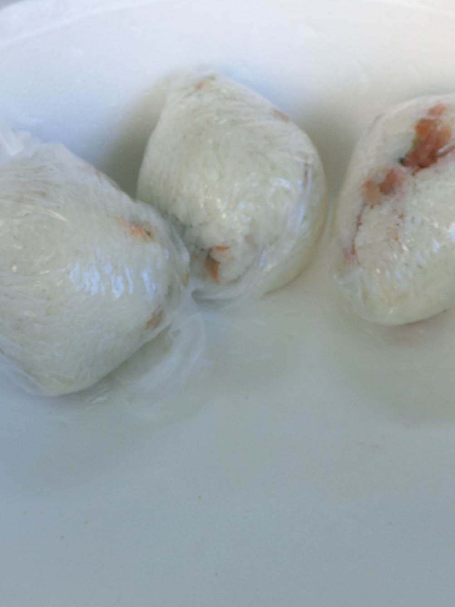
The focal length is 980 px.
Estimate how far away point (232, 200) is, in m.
0.429
